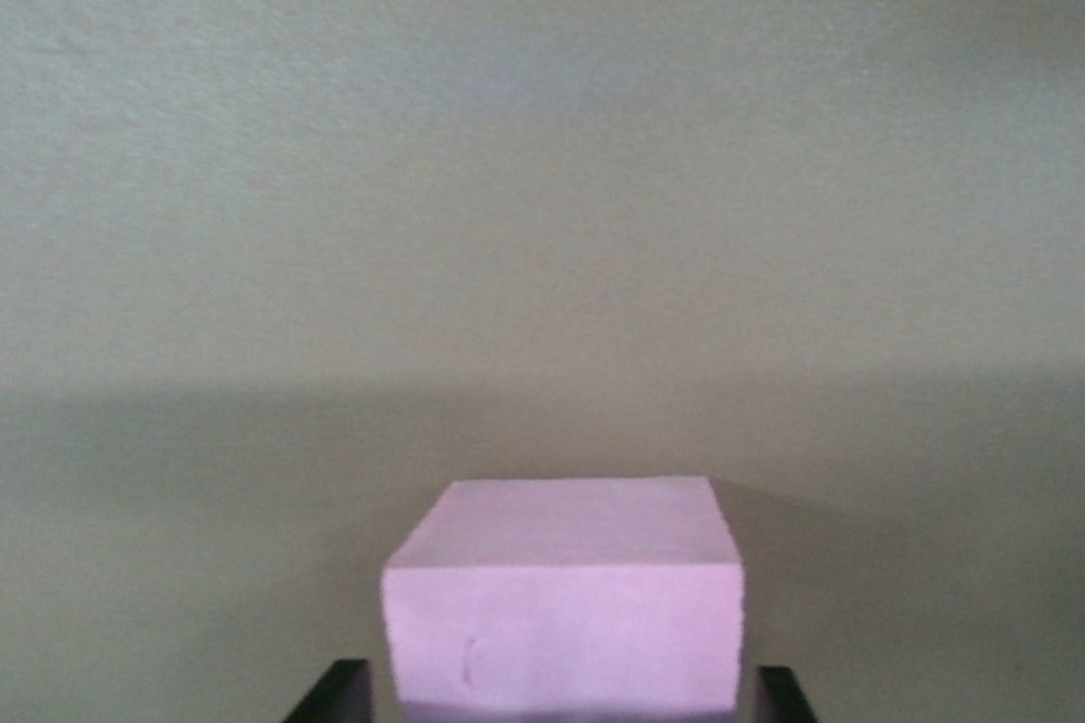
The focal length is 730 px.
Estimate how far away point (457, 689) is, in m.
0.13
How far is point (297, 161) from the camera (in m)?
0.16
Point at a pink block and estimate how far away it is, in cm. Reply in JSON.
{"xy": [563, 623], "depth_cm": 12.4}
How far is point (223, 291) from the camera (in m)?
0.17
